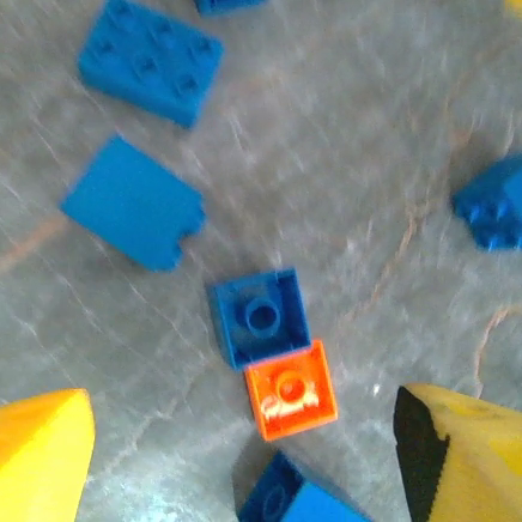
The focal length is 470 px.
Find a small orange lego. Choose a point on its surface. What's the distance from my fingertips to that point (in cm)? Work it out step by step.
Where the fingertips would meet: pixel (239, 410), depth ≈ 9.4 cm
Small orange lego: pixel (289, 387), depth ≈ 19.0 cm
Forward = object depth − fingertip depth = 19.0 − 9.4 = 9.6 cm
Right of the fingertips ≈ 2.1 cm
Down from the fingertips ≈ 2.6 cm
Straight-line distance = √(forward² + right² + down²) = √(9.6² + 2.1² + 2.6²) = 10.2 cm
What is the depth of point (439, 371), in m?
0.215
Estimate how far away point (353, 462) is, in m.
0.202
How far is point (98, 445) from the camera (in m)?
0.180
